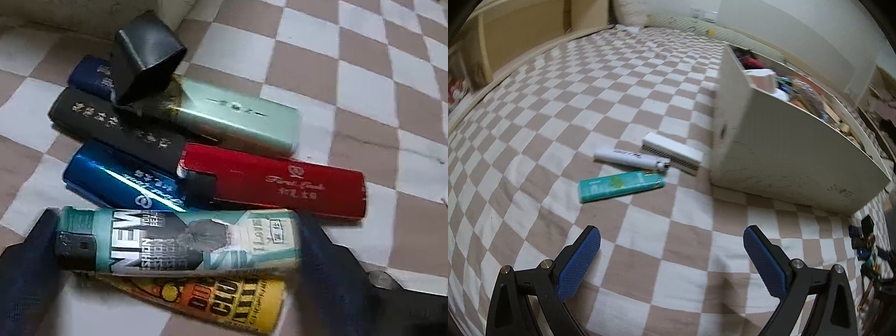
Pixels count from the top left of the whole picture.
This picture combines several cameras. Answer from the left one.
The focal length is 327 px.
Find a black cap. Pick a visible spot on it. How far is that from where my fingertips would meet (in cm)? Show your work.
Where the fingertips would meet: pixel (180, 214), depth ≈ 12.9 cm
Black cap: pixel (146, 58), depth ≈ 11.5 cm
Ahead = object depth - fingertip depth = 11.5 - 12.9 = -1.4 cm
Right of the fingertips ≈ -1.2 cm
Down from the fingertips ≈ -6.0 cm
Total distance = √(ahead² + right² + down²) = √((-1.4)² + (-1.2)² + (-6.0)²) = 6.3 cm
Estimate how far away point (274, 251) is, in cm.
9.7
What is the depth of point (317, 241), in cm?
9.0
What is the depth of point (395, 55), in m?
0.176
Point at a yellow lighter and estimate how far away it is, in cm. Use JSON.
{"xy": [217, 302], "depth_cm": 9.3}
